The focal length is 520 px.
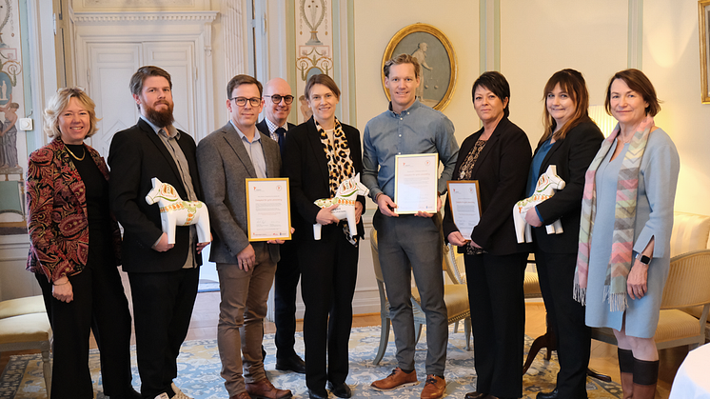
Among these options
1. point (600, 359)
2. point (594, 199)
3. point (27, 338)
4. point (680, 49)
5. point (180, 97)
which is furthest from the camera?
point (180, 97)

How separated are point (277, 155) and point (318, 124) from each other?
297 millimetres

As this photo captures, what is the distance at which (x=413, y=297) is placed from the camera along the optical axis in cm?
340

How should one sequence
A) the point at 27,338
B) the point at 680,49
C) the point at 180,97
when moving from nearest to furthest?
the point at 27,338 < the point at 680,49 < the point at 180,97

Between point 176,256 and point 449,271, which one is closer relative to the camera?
point 176,256

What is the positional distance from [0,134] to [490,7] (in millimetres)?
4501

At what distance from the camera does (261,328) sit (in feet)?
10.1

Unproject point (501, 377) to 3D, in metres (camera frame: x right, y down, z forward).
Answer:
(0.76, 0.92, 2.70)

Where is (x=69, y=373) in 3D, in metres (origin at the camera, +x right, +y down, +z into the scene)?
(-1.39, 0.85, 2.53)

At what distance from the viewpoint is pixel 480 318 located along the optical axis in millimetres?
2803

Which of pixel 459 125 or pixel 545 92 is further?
pixel 459 125

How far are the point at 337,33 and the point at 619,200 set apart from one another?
3061 millimetres

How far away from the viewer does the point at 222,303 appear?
2.80 meters

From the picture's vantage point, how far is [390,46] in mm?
4727

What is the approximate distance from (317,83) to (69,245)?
1464 millimetres

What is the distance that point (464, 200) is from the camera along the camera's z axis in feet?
9.01

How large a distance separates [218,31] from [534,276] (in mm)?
4965

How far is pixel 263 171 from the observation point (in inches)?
112

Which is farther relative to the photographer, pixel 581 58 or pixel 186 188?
pixel 581 58

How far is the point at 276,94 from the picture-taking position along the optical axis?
347 cm

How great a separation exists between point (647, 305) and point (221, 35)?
5891 mm

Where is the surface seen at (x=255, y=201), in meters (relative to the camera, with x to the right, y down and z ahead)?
(-0.52, 0.01, 2.70)

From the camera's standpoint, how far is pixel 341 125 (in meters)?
2.97
